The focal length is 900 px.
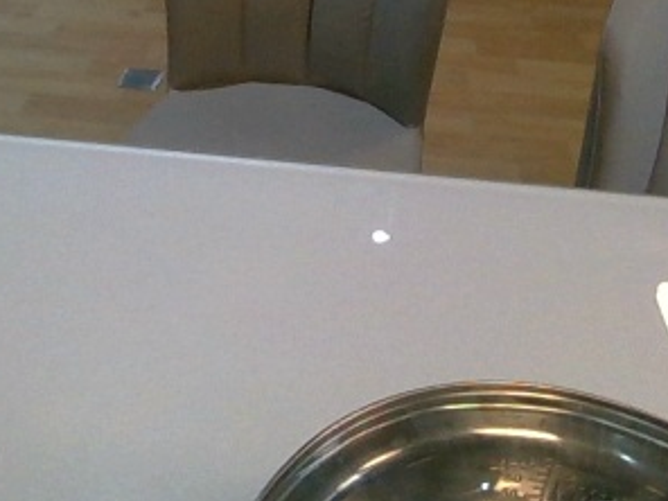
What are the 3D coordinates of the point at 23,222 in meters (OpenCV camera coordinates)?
(-0.252, -0.023, 0.714)

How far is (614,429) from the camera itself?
39.5 cm

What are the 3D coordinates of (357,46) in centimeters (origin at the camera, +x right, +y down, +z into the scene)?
(3.7, -32.7, 142.5)

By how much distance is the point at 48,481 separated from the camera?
514 mm

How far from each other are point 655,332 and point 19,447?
43.5 cm

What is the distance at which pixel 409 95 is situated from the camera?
4.595 ft

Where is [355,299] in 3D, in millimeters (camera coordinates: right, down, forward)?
(14, 34, 669)

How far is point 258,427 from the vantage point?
22.05 inches

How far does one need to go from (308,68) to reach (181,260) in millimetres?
867

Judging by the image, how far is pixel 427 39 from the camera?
4.370ft

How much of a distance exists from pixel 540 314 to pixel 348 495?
341mm

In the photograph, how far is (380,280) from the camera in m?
0.69

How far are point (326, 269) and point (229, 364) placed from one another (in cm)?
12.6

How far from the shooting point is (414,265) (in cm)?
70.6

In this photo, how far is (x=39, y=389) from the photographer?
57.2 cm

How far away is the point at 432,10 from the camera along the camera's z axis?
1.30 m
